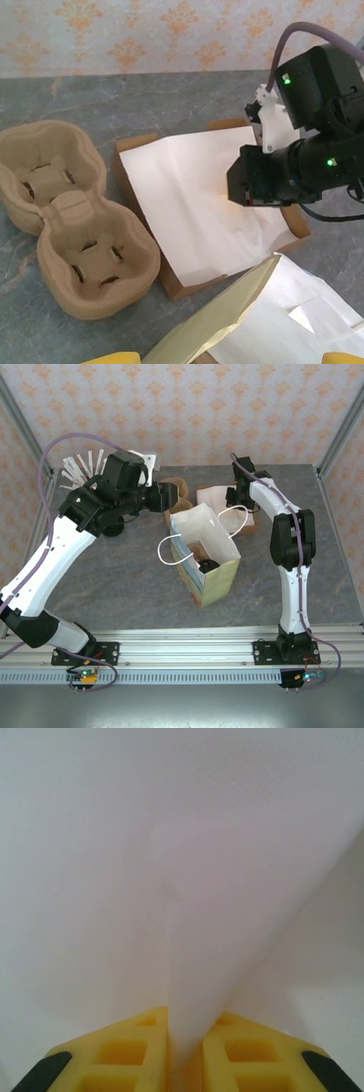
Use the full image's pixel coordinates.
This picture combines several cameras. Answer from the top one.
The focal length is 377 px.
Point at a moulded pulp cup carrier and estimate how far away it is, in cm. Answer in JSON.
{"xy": [69, 221], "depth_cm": 37.2}
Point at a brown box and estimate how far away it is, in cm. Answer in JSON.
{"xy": [136, 142], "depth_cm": 49.1}
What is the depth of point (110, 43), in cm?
54.4
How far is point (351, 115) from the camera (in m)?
0.323
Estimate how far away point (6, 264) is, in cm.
41.9
